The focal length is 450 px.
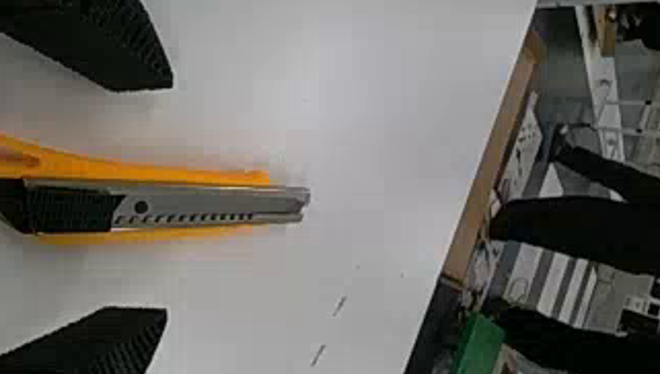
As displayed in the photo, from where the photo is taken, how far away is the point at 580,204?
231.6 cm

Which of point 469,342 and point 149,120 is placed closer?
point 149,120

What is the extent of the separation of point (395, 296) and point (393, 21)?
216mm

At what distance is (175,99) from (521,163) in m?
2.820

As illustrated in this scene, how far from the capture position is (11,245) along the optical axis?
0.158 metres

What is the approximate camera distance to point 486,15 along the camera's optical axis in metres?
0.397

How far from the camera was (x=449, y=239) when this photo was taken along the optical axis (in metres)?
0.425

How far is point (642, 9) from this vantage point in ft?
11.338

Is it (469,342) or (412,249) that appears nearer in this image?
(412,249)

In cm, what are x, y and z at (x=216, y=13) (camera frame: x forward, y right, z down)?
(20.2, -5.1, -7.9)

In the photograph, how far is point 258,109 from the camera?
23.0cm

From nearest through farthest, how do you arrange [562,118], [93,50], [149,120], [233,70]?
[93,50]
[149,120]
[233,70]
[562,118]

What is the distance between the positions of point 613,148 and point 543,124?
7.181 ft

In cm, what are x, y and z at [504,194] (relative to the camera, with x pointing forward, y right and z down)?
(261.2, 102.1, 4.3)

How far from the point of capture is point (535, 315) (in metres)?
2.909

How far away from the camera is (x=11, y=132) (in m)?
0.152

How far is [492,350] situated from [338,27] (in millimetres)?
2532

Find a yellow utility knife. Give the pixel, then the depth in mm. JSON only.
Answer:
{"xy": [149, 204], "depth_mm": 176}
